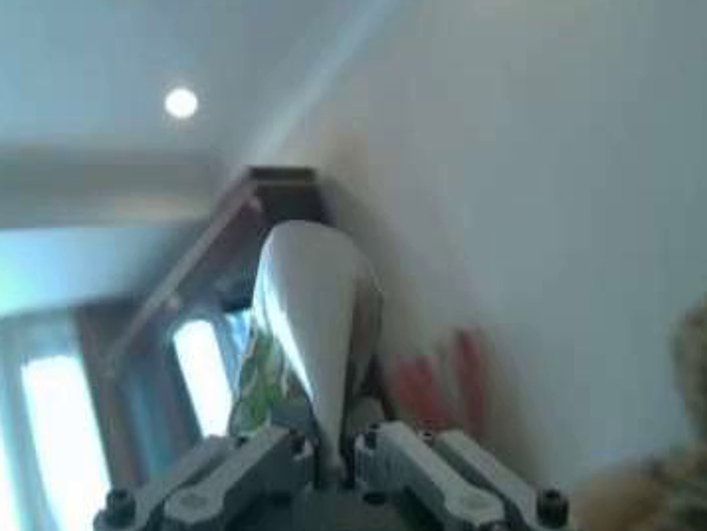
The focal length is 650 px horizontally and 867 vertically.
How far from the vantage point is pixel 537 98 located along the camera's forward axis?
2.41 m

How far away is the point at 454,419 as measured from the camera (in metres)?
2.51

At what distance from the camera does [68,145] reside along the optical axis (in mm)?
2892

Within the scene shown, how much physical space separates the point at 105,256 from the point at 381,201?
1.55 metres

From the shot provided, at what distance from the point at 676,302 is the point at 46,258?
2.73 metres

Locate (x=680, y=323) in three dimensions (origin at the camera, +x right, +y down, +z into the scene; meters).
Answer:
(0.902, 0.117, 1.921)

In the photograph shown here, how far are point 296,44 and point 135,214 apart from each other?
1056 mm

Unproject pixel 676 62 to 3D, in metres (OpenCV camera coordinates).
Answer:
(1.011, -0.486, 2.129)

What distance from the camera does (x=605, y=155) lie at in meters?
2.28

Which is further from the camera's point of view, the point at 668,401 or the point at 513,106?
the point at 513,106

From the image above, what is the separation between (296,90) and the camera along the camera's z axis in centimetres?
315.6

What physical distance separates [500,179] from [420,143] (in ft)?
1.23

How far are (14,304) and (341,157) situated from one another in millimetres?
1927

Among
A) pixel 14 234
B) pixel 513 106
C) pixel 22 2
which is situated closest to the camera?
pixel 22 2

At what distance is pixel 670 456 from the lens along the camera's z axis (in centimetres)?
153.5

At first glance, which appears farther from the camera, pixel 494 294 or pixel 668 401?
pixel 494 294

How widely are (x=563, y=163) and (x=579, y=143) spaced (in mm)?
74

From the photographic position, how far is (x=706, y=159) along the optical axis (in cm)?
209.1

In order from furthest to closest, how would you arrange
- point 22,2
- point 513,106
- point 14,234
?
point 14,234 → point 513,106 → point 22,2

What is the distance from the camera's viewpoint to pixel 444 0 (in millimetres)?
2641

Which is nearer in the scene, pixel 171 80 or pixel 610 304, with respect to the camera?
pixel 610 304

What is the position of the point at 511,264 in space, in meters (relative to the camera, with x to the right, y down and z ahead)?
(0.582, -0.009, 2.496)

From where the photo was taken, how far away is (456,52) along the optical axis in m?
2.62
